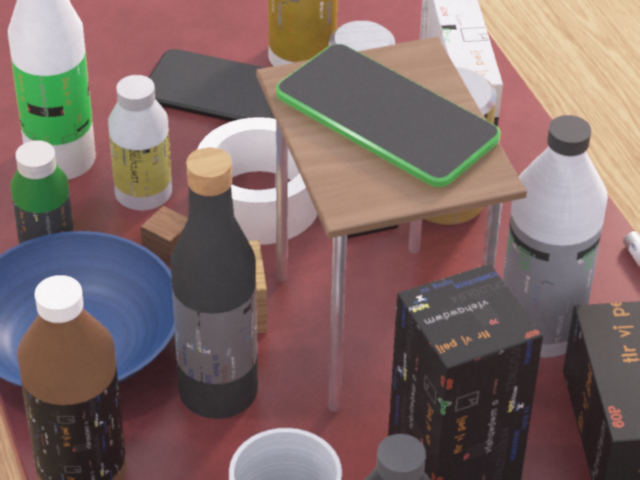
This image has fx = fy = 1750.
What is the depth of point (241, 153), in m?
1.487
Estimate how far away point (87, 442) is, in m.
1.205
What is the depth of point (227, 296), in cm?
121.9
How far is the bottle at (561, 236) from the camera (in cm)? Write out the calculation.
Actual span ≈ 6.7 cm
Edge pixels: (509, 227), (599, 243)
Span in pixels = √((599 - 509)² + (243 - 227)²) = 91 px
Depth = focal length · actual span / span in pixels = 1750 · 6.7 / 91 = 128.8 cm
